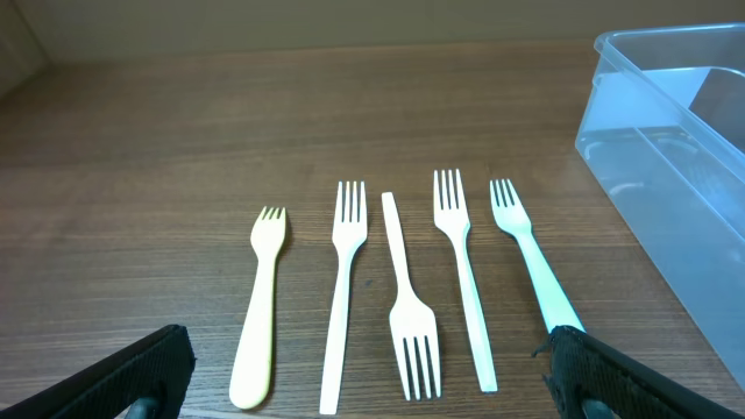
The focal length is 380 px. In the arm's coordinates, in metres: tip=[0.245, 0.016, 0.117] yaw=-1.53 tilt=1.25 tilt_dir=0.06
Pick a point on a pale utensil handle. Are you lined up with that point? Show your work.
Pale utensil handle: pixel (469, 292)
Going straight down, the gripper lands: below the image
Gap right in the image: about 0.057 m
Gap up in the image: about 0.098 m
Image right, in the arm's axes = (cos(yaw), sin(yaw)) = (cos(-1.53), sin(-1.53)) = (0.041, -0.999)
Image up, in the arm's axes = (-sin(yaw), cos(yaw)) = (0.999, 0.041)
Move = gap right * image right + gap up * image up = 0.057 * (0.041, -0.999) + 0.098 * (0.999, 0.041) = (0.100, -0.053) m
New position = tip + move = (0.245, 0.016) + (0.100, -0.053) = (0.345, -0.037) m
Distance to move = sqrt(0.100^2 + (-0.053)^2) = 0.113 m
Lined up (within 0.02 m)? 0.113 >= 0.02, so no
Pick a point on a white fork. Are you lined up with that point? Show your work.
White fork: pixel (451, 213)
Going straight down, the gripper lands: below the image
Gap right in the image: about 0.055 m
Gap up in the image: about 0.170 m
Image right, in the arm's axes = (cos(yaw), sin(yaw)) = (cos(-1.53), sin(-1.53)) = (0.041, -0.999)
Image up, in the arm's axes = (-sin(yaw), cos(yaw)) = (0.999, 0.041)
Move = gap right * image right + gap up * image up = 0.055 * (0.041, -0.999) + 0.170 * (0.999, 0.041) = (0.172, -0.048) m
New position = tip + move = (0.245, 0.016) + (0.172, -0.048) = (0.417, -0.032) m
Distance to move = sqrt(0.172^2 + (-0.048)^2) = 0.179 m
Lined up (within 0.02 m)? 0.179 >= 0.02, so no
